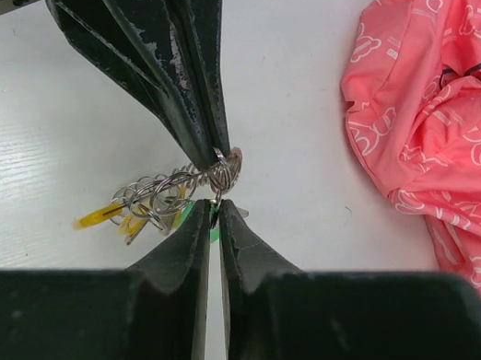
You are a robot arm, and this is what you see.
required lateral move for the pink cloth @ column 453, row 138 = right
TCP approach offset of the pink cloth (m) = 0.152
